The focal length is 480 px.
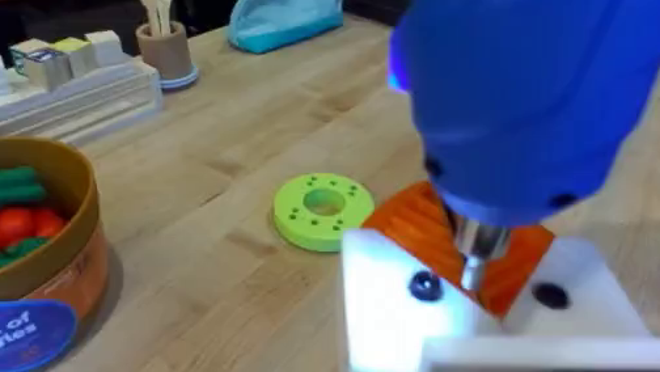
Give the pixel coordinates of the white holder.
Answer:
(478,324)

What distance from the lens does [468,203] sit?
10.5 cm

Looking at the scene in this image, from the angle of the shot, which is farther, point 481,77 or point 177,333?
point 177,333

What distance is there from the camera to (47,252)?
252 mm

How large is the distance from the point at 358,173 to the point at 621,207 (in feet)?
0.85

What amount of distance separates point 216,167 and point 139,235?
0.11 meters

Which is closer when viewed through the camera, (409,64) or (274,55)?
(409,64)

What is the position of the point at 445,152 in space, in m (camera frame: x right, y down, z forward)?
(0.024, -0.007, 0.100)

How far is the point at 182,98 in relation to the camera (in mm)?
581

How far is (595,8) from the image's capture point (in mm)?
73

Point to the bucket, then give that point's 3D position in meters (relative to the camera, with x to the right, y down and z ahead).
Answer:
(0, 279), at (-0.166, 0.047, 0.237)

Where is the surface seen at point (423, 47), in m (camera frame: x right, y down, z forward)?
(0.018, -0.027, 0.092)

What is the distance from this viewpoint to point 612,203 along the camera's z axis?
1.566 ft

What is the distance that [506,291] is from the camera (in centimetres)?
13.3

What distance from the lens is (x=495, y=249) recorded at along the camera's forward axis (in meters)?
0.14

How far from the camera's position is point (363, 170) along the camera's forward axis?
0.49m

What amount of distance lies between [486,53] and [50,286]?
270 mm

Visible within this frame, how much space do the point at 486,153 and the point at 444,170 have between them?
0.043 ft

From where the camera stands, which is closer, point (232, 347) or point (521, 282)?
point (521, 282)
